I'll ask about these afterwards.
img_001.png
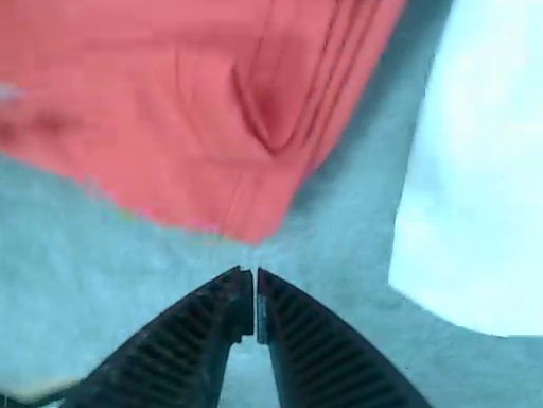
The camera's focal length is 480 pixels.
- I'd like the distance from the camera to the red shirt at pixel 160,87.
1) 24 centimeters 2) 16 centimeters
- 2
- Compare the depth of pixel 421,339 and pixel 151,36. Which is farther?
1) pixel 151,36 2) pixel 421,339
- 2
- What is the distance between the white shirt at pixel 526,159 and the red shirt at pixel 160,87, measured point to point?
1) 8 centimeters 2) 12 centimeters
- 2
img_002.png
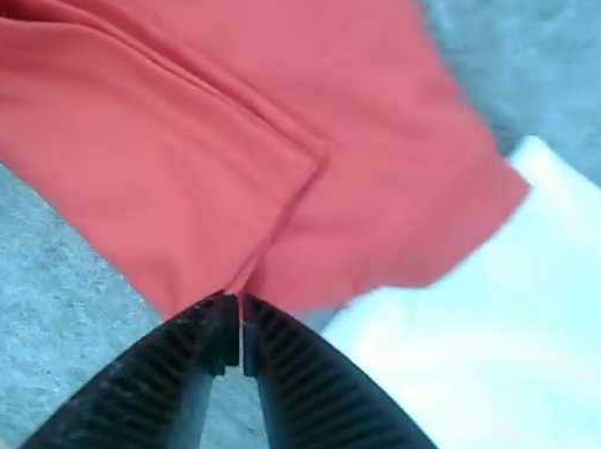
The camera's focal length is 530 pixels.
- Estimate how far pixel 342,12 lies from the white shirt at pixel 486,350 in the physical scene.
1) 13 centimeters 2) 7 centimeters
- 1
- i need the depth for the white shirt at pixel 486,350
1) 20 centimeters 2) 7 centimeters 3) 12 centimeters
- 1
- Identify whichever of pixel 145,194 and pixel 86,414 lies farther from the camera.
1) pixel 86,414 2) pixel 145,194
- 2
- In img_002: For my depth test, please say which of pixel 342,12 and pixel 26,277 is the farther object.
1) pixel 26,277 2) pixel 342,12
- 1
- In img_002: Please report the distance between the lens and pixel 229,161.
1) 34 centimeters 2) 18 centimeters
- 2
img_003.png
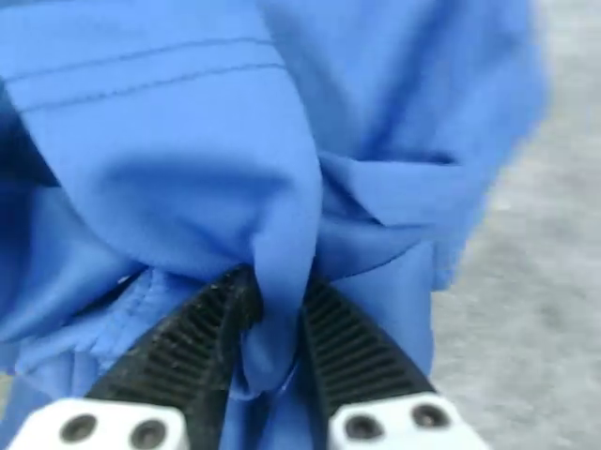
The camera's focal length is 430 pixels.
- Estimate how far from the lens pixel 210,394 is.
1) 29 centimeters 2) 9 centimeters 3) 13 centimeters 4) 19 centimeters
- 2
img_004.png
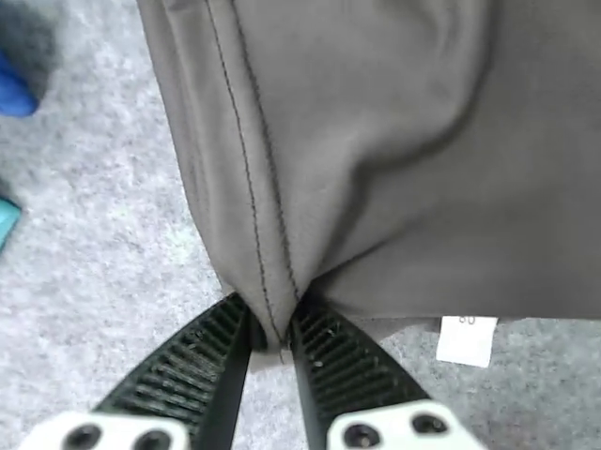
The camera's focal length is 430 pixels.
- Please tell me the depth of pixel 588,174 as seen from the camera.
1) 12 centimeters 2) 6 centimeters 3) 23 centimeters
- 1
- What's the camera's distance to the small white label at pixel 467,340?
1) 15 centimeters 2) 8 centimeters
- 1
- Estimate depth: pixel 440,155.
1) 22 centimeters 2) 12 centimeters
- 2
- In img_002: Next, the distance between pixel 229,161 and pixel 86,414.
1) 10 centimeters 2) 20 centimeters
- 1
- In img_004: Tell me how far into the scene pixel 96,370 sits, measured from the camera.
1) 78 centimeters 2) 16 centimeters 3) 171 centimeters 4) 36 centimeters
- 2
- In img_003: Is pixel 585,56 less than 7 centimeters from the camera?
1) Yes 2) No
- 2
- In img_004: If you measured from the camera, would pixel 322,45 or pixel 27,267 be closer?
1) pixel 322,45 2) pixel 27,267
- 1
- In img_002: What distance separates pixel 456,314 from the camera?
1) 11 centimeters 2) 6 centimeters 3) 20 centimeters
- 3
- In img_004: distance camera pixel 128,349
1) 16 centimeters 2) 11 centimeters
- 1
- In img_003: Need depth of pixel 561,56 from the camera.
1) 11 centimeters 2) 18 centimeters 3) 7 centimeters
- 1
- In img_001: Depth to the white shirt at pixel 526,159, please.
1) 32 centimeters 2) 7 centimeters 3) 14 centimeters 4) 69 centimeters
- 3
